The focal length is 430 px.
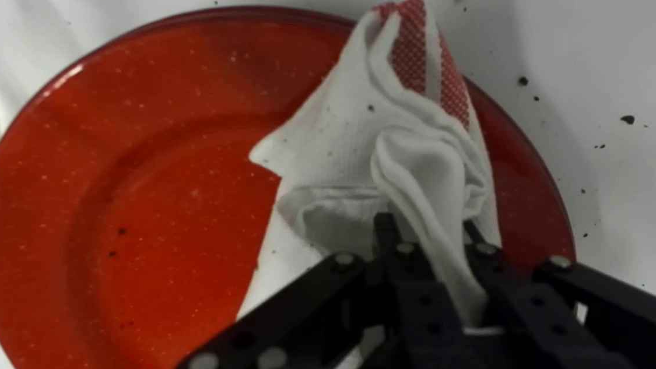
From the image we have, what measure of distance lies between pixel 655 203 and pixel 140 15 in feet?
0.765

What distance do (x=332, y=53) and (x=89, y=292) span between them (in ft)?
0.555

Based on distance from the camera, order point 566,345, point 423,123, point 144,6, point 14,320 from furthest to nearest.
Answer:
point 14,320 → point 144,6 → point 423,123 → point 566,345

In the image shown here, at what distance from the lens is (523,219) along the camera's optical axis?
168 millimetres

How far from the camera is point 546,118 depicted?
176 mm

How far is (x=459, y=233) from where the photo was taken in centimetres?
13.1

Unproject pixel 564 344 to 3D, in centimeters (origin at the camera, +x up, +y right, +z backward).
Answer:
(-3.2, 4.7, -8.3)

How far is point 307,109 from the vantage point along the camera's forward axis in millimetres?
157

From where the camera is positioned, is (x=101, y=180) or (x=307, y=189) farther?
(x=101, y=180)

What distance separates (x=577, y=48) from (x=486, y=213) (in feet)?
0.251

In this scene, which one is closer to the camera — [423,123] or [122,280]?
[423,123]

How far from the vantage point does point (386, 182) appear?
13.9 cm

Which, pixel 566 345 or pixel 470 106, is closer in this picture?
pixel 566 345

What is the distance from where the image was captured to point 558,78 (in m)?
0.170

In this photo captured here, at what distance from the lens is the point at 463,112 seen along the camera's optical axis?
14.5 centimetres

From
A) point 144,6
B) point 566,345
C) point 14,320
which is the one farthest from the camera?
point 14,320

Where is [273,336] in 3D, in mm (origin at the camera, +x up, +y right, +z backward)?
(-32, -11, -91)

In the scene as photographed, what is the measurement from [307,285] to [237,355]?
2.8 cm

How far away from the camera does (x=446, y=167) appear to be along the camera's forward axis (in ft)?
0.451

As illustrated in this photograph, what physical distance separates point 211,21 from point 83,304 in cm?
15.7

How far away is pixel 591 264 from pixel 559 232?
5.0 centimetres

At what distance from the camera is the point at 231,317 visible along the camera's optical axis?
0.219 m

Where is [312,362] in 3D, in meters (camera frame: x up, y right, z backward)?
(-0.043, -0.004, -0.103)
